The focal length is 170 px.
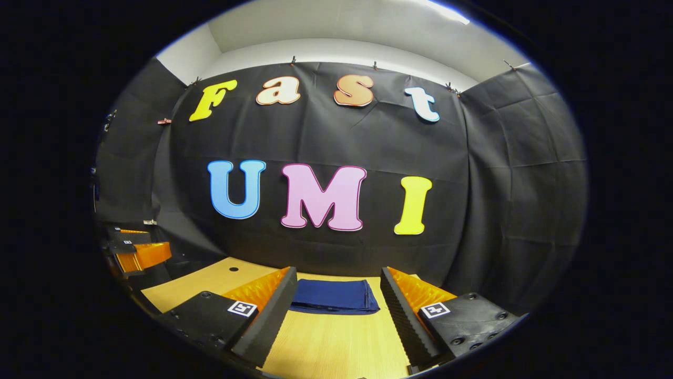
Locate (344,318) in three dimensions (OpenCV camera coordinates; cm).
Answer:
(2.1, 48.2, 42.8)

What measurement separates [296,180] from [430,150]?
65.2cm

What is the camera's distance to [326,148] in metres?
0.694

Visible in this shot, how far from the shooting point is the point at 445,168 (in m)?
0.713

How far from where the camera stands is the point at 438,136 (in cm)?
71.7

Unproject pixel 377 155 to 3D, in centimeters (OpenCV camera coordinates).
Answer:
(17.2, -19.1, 70.5)

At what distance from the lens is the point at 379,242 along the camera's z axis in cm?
70.8

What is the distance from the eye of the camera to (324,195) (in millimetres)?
688

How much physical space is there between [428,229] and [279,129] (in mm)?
871

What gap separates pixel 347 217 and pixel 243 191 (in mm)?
480

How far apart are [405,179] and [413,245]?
13.80 inches

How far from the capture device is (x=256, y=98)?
2.225 feet

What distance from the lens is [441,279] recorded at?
72.5 centimetres

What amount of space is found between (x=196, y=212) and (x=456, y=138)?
1496 mm

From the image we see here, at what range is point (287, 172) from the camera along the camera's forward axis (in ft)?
2.238

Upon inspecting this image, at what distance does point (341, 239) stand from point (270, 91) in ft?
3.019

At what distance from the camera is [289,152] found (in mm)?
687

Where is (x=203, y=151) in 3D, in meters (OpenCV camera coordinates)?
(-0.716, -0.255, 0.659)
